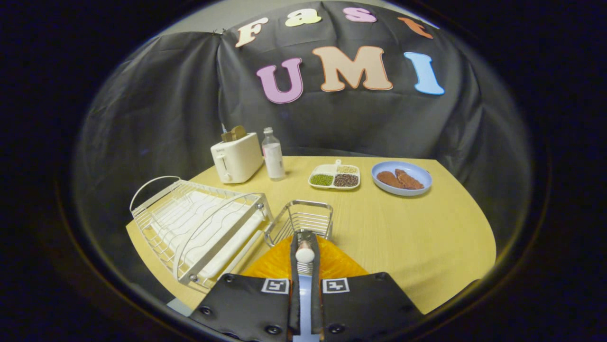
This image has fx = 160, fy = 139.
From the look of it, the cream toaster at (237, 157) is 0.50 meters from the camera.
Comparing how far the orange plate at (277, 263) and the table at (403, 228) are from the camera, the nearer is the orange plate.
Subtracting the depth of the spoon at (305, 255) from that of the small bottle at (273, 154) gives 0.39 meters.
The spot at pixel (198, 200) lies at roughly 0.44 meters from the camera.
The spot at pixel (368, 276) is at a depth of 0.06 meters.
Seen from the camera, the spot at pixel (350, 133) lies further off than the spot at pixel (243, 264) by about 0.50 meters.
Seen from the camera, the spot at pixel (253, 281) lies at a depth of 0.06 meters.
